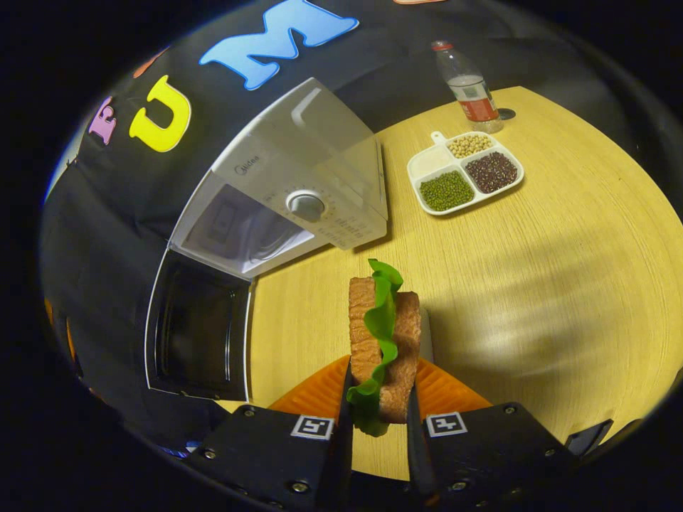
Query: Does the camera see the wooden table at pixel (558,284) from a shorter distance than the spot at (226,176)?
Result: Yes
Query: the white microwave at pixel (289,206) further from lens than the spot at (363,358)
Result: Yes
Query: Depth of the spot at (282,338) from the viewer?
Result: Roughly 41.1 centimeters
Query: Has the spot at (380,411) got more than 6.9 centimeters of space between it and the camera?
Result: Yes
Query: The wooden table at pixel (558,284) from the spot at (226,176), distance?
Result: Roughly 37.4 centimeters
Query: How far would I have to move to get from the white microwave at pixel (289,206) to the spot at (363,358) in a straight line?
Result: Roughly 20.8 centimeters
